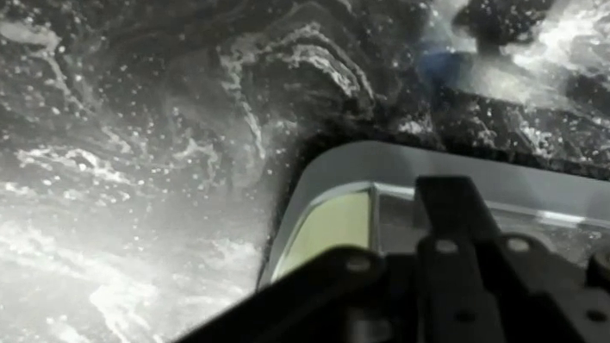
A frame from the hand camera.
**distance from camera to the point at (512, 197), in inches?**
7.8 in.

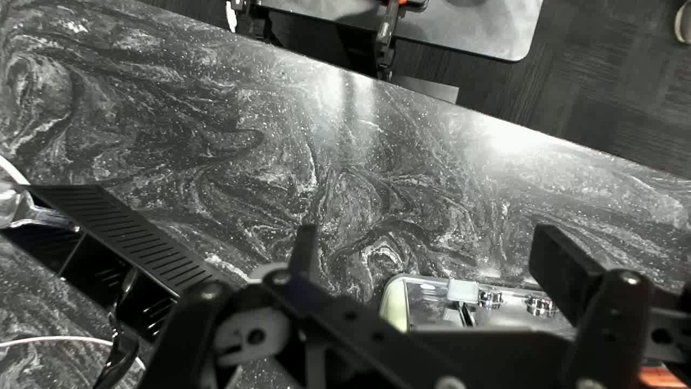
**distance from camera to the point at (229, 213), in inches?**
19.9 in.

